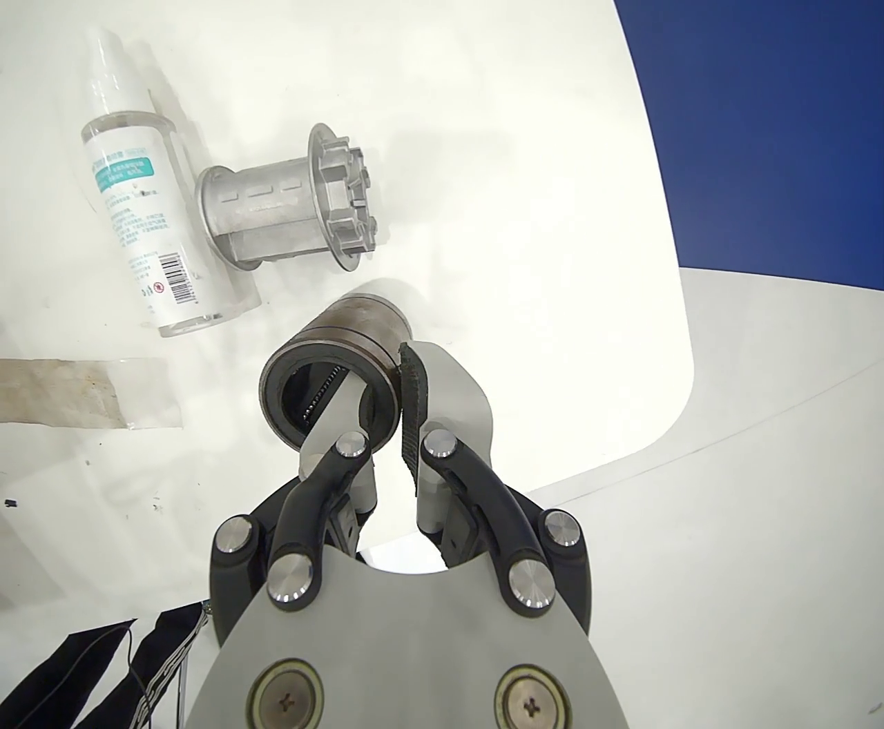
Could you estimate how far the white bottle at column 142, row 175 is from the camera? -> 0.131m
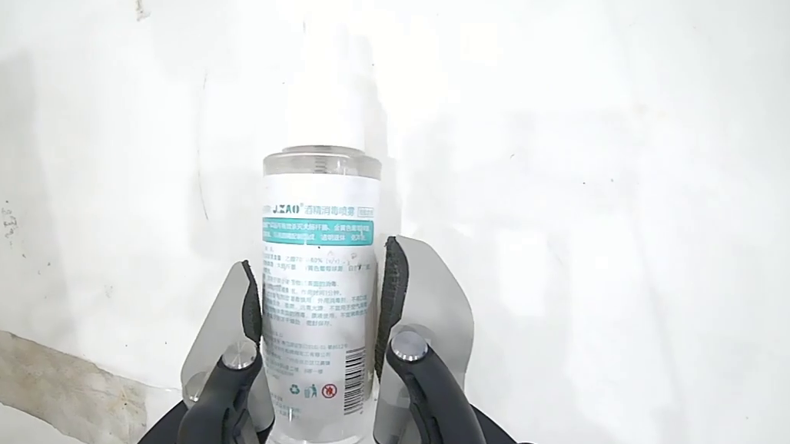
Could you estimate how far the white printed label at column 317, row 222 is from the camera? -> 0.093m
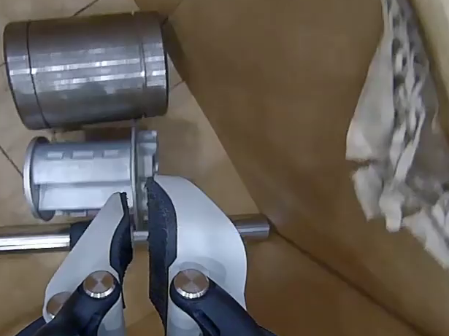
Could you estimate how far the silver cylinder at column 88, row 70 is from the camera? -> 0.152m
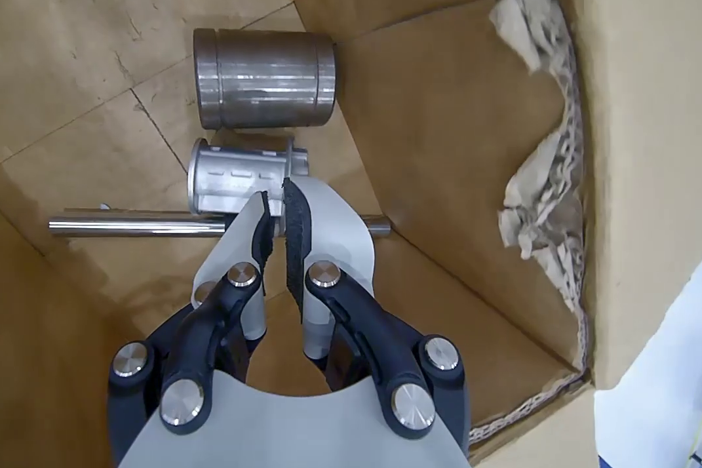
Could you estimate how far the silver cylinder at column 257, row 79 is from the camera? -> 0.152m
